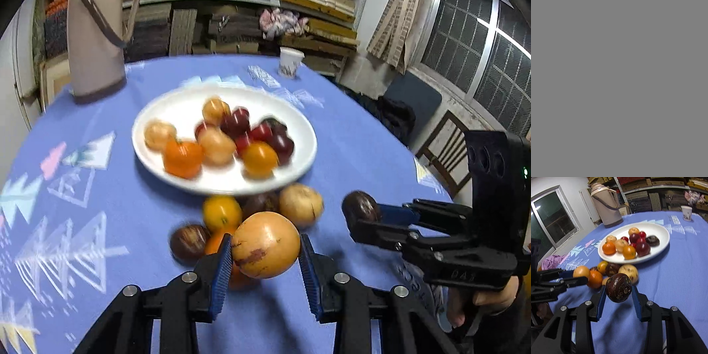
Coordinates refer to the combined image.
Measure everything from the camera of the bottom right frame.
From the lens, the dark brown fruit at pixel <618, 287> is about 10.6 cm away.
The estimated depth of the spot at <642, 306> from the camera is 7.5 cm.
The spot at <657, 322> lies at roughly 5.0 cm from the camera.
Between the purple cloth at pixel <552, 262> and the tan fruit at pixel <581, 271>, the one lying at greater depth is the purple cloth.
